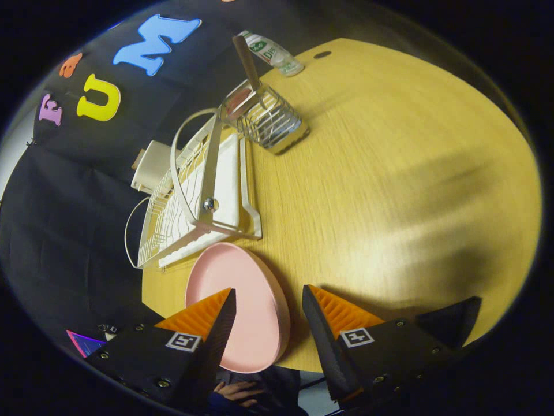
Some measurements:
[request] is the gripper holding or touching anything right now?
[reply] it doesn't seem to be gripping anything, though its left jaw is over or up against the rounded dish.
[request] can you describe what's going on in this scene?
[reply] a gripper with two orange-lined jaws is reaching over a light wooden table, with a pink dish by its left jaw. a pale dish rack and a wire basket holding a utensil stand further back, with a bottle lying near the basket. behind the table is a dark cloth with colourful letters on it.
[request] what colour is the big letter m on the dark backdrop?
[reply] blue
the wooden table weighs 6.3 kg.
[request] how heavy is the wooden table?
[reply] 6.3 kg
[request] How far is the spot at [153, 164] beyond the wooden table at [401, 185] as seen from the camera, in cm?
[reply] approx. 42.0 centimeters
